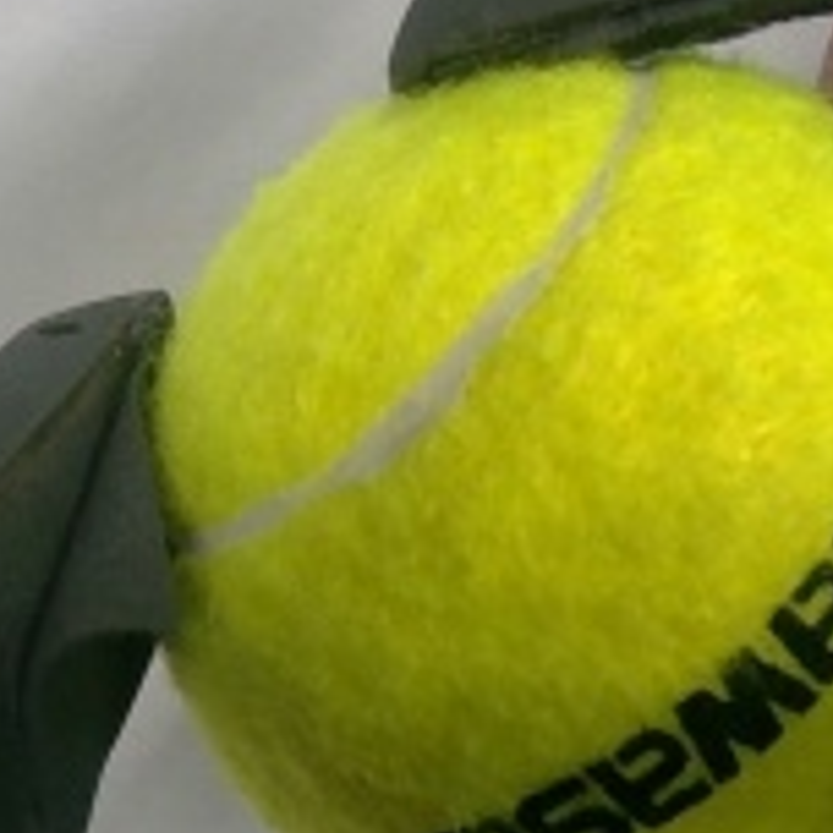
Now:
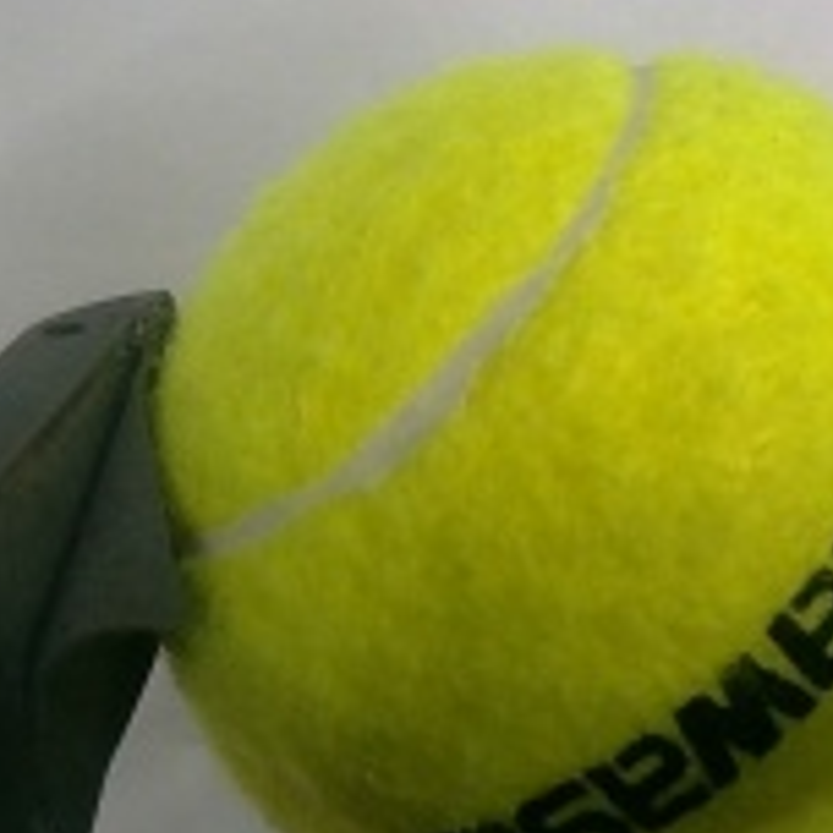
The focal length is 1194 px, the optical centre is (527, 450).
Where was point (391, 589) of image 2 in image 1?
moved
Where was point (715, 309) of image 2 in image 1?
moved
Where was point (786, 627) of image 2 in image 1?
on the gripper
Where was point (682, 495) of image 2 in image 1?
moved
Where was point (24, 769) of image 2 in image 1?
on the gripper
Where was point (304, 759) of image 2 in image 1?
on the gripper
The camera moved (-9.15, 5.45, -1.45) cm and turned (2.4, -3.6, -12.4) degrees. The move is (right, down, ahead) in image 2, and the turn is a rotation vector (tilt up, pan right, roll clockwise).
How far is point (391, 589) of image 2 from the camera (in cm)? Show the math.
In image 1: it moved, so can't triangulate
Estimated depth ≈ 6.3 cm
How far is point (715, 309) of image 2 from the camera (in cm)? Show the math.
In image 1: it moved, so can't triangulate
Estimated depth ≈ 6.1 cm
